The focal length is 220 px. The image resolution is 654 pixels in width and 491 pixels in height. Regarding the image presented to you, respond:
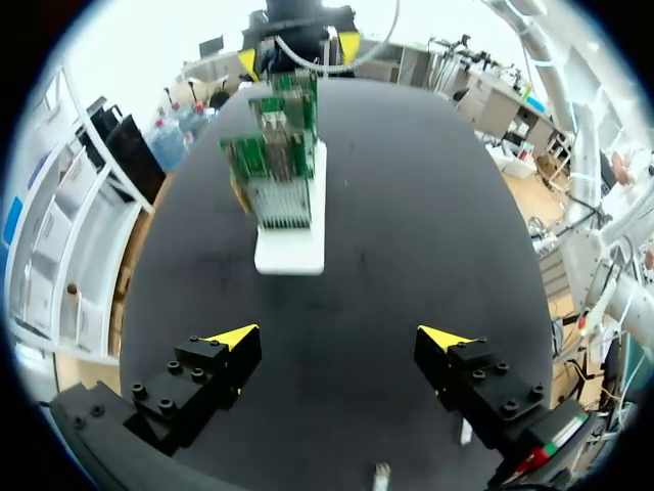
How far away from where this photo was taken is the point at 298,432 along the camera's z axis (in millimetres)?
156

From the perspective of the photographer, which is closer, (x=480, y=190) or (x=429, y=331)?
(x=429, y=331)

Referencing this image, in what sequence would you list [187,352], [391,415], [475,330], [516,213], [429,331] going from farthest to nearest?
[516,213]
[475,330]
[391,415]
[429,331]
[187,352]

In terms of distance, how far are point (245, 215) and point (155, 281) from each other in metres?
0.165

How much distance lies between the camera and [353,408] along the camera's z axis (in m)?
0.172

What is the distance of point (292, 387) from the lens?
18.1 centimetres

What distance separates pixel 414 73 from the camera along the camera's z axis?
1.929 m

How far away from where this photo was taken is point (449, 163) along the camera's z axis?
0.347m

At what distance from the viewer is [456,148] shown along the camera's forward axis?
376 millimetres

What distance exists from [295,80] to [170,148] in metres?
1.746

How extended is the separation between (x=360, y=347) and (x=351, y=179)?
229 millimetres

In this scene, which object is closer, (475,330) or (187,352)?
(187,352)

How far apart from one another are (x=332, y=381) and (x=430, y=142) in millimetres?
446

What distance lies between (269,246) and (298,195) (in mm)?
94

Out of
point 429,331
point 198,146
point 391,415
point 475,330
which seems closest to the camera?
point 429,331

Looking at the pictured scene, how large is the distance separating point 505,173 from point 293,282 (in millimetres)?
2259

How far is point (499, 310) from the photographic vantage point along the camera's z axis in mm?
219

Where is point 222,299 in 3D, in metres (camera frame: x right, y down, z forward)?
(-0.132, 0.056, 0.217)

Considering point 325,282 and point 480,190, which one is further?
point 480,190

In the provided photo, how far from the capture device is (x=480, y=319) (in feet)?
0.704

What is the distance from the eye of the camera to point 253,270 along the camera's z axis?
0.777 ft

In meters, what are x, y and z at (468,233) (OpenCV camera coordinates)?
(0.193, -0.024, 0.273)

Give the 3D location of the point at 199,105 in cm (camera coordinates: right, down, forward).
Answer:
(-100.1, -105.1, 106.1)
